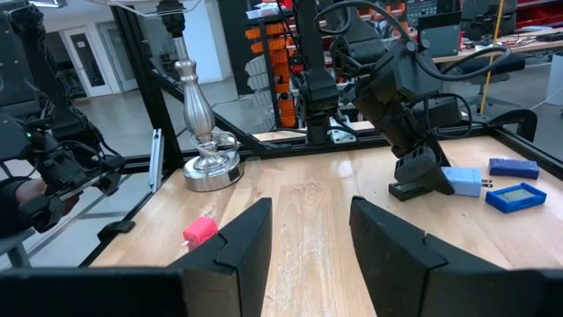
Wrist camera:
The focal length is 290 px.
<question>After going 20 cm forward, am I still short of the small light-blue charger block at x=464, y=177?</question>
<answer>yes</answer>
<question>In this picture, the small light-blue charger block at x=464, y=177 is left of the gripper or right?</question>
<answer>right</answer>
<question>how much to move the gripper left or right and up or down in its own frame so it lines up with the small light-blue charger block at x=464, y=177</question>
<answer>right 25.7 cm / down 11.6 cm</answer>
